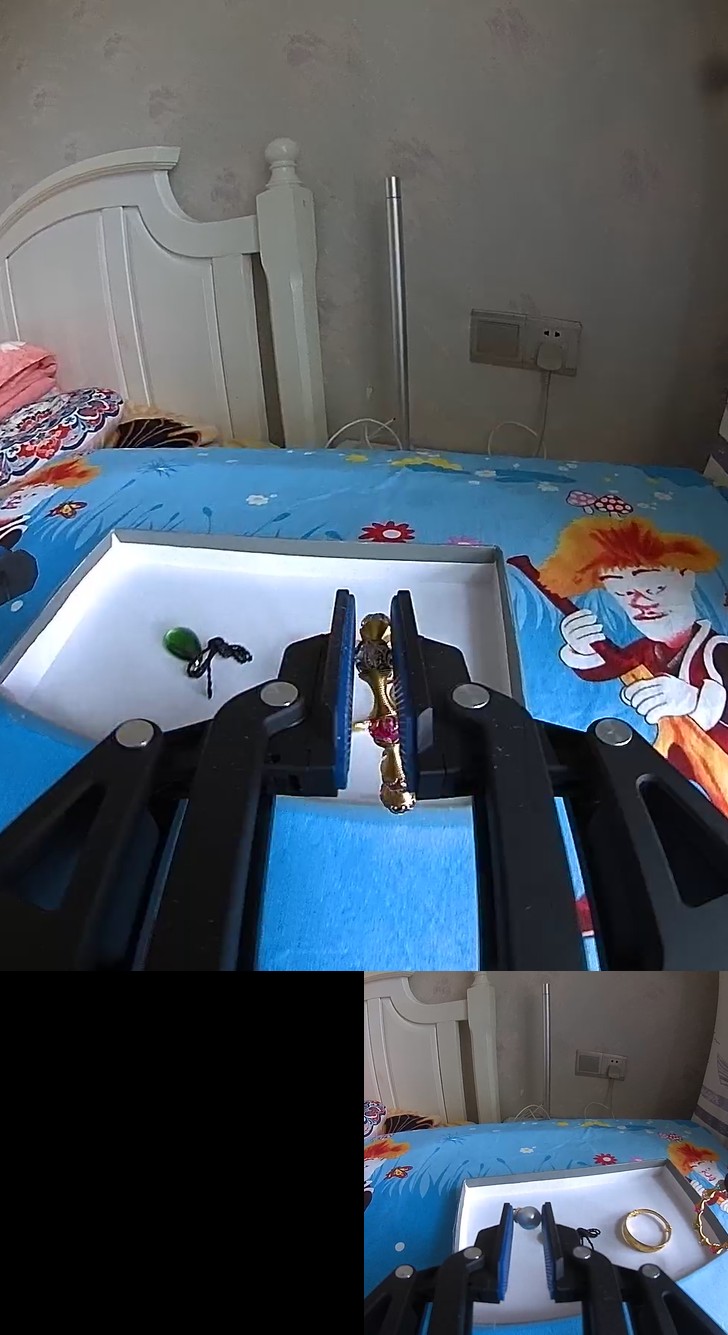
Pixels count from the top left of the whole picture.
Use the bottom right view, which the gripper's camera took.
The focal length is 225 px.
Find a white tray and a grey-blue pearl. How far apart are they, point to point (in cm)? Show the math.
White tray: at (679, 1178), depth: about 26.7 cm
Grey-blue pearl: at (528, 1217), depth: about 12.1 cm
Gap in the image plane: about 21.7 cm
Depth gap = 26.7 - 12.1 = 14.6 cm
Distance = sqrt(gap in the image plane^2 + depth gap^2) = sqrt(21.7^2 + 14.6^2) = 26.2 cm
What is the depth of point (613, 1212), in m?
0.25
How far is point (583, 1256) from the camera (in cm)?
7.2
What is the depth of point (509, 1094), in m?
0.79
